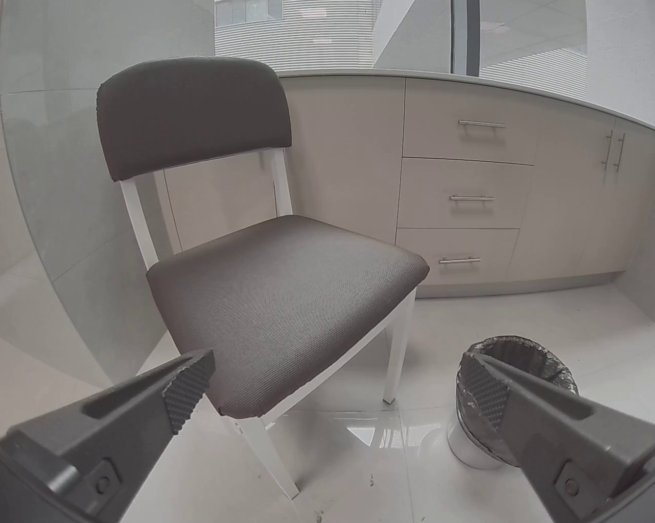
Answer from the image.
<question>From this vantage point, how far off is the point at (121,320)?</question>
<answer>25.5 inches</answer>
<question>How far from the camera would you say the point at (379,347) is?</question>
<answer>32.9 inches</answer>
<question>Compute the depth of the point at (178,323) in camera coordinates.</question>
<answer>12.2 inches</answer>
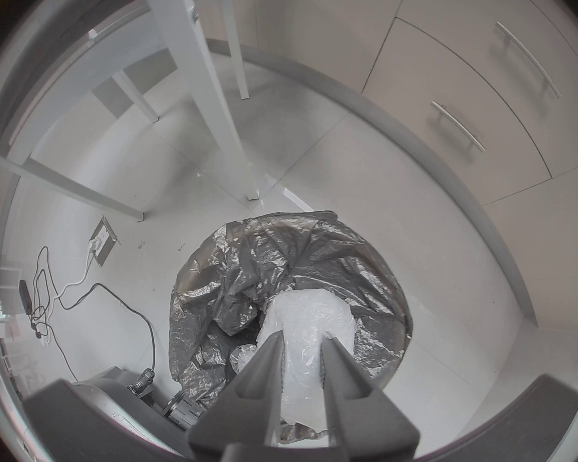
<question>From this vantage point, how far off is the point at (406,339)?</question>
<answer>5.4 inches</answer>
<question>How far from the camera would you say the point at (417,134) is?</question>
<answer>14.0 inches</answer>
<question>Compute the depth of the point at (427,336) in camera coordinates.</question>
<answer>14.1 inches</answer>
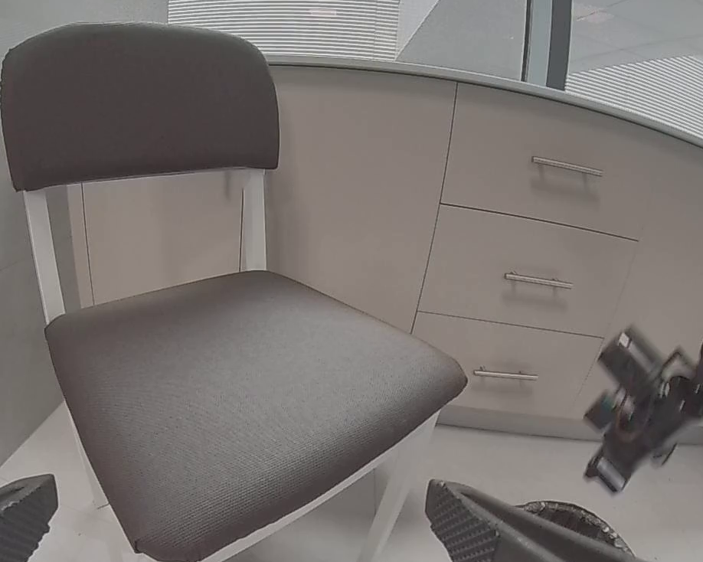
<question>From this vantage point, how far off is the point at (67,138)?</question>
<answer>13.7 inches</answer>
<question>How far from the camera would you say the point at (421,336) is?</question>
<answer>34.1 inches</answer>
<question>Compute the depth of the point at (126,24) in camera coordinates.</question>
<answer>14.8 inches</answer>
